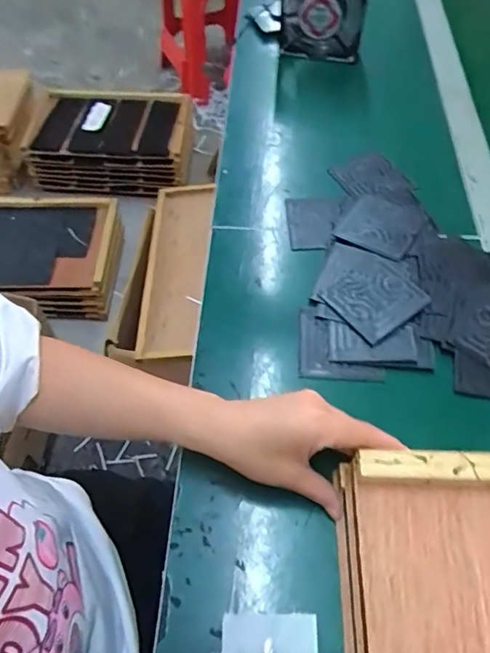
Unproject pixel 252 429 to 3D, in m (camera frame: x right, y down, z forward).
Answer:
(0.006, 0.075, 0.369)

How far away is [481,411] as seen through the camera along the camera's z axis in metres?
0.446

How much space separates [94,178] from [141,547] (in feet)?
4.161

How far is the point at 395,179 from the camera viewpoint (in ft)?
2.019

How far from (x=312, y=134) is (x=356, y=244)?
0.814ft

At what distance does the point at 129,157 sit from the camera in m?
1.488

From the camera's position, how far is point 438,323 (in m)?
0.484

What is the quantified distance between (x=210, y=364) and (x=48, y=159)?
1.300m

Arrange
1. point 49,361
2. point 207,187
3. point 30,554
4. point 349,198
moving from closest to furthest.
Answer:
point 30,554, point 49,361, point 349,198, point 207,187

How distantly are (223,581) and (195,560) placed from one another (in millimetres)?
26

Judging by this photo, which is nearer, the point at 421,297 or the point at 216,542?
the point at 216,542

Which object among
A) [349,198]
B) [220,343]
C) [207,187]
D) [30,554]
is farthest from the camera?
[207,187]

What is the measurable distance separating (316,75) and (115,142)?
36.47 inches

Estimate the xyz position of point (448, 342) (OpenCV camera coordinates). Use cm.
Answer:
(19.0, 1.5, 47.4)

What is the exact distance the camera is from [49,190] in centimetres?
157.7

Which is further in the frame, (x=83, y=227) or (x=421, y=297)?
(x=83, y=227)

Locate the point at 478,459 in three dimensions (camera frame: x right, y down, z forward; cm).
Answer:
(16.5, 9.4, 35.8)

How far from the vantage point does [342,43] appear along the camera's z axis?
74.0 centimetres

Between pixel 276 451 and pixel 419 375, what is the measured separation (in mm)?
174

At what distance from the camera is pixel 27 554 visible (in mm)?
306

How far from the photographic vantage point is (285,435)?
0.360 metres

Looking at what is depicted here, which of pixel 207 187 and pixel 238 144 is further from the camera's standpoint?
pixel 207 187

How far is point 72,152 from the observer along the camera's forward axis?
1496mm
